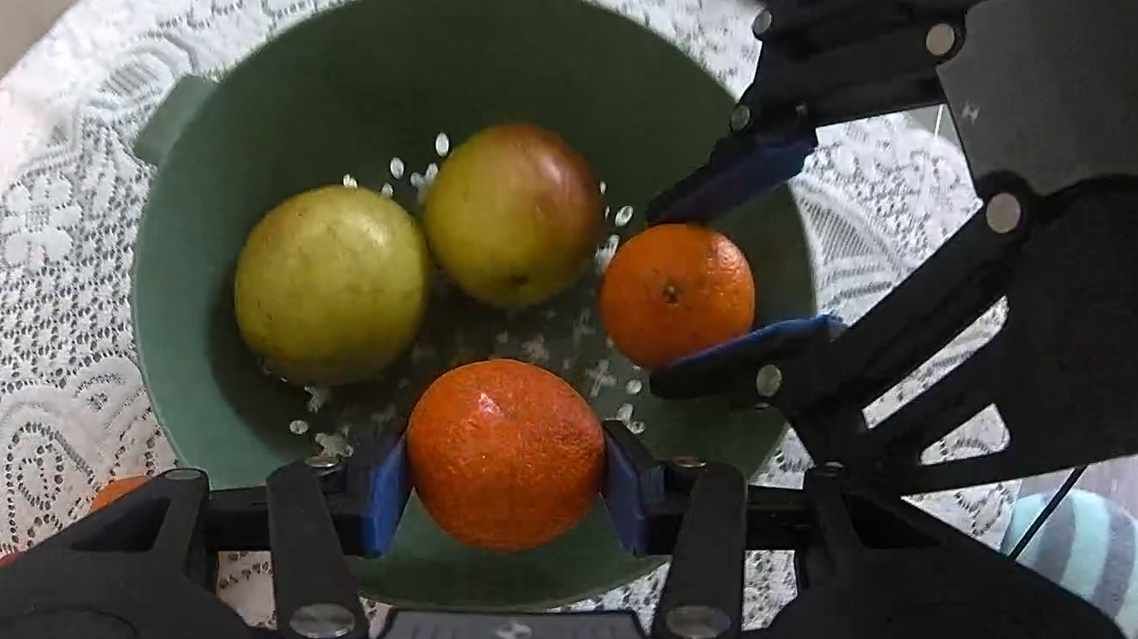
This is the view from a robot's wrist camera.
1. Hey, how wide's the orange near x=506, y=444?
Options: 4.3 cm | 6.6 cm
4.3 cm
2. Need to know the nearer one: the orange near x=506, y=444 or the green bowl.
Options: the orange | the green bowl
the orange
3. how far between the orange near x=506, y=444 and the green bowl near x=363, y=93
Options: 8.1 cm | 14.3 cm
14.3 cm
